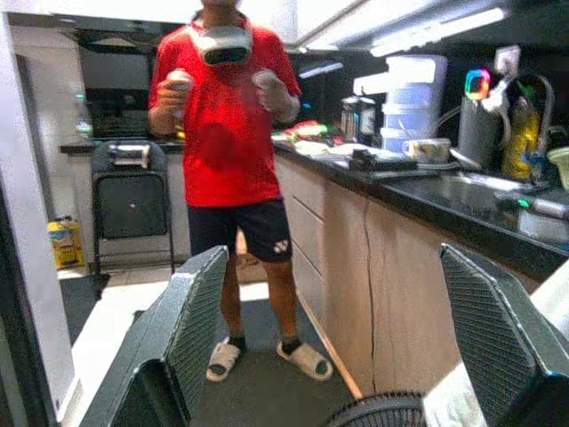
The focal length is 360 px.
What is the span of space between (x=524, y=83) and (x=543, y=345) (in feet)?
3.83

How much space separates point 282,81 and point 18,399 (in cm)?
114.2

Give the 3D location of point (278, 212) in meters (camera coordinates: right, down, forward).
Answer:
(-0.033, 0.000, 1.260)

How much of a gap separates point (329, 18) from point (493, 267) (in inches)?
65.19

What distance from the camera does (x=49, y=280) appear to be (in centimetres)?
109.9

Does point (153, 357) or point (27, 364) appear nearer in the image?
point (153, 357)

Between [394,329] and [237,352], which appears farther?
[237,352]

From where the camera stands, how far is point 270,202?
4.088 ft

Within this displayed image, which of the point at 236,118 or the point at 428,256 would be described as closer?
the point at 428,256

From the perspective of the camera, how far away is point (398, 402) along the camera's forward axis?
51.9 cm

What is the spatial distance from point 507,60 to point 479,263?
4.075 feet

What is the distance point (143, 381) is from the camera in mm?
67

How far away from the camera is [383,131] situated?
1466 millimetres

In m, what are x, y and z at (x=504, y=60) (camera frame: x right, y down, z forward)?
(0.647, -0.455, 1.089)

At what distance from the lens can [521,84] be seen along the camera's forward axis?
1.00 m

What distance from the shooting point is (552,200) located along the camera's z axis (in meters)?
0.56

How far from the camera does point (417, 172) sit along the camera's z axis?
3.400ft
